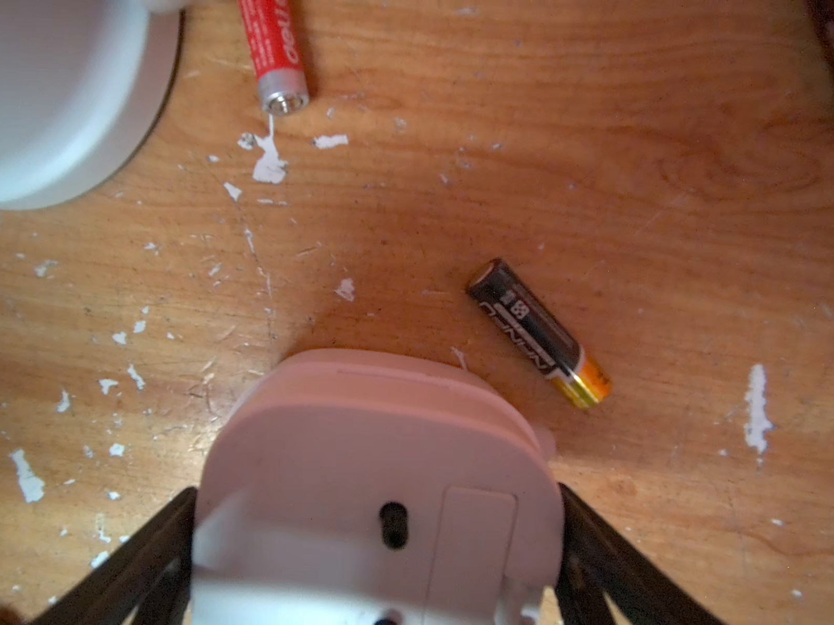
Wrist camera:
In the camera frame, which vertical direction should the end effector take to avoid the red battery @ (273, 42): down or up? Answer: Down.
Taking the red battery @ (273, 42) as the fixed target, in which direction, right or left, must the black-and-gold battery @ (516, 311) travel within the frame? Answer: Left.
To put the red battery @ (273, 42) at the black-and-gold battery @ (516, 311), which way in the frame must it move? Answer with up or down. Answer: Down.
